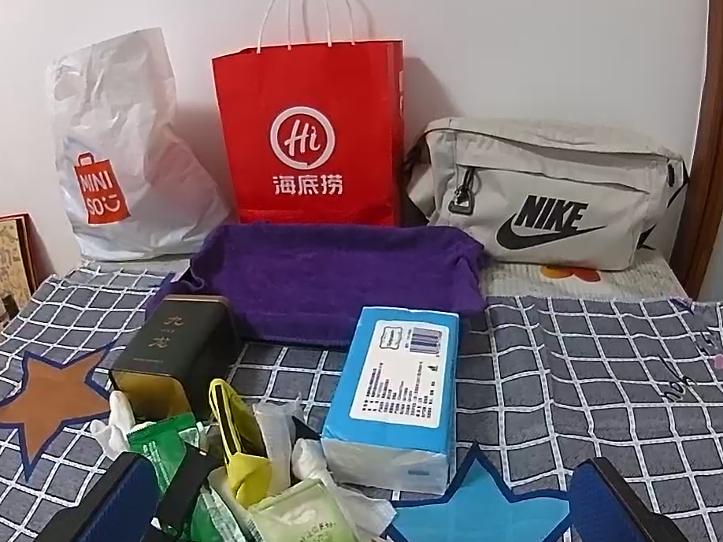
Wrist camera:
Would pulling the blue star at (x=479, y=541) to the right bring it closer to the centre of the photo? No.
Would light from a torch held at the blue star have to travel left or right across the picture to reach the light green tissue pack at (x=308, y=541)? Left.
In a pixel editor, which arrow, left or right, would you hold to drag a marker placed on the yellow pouch over to the blue tissue pack at (x=391, y=417)? Right.
To move the view from the blue tissue pack at (x=391, y=417) over to the yellow pouch, should the camera pan right or left? Left.
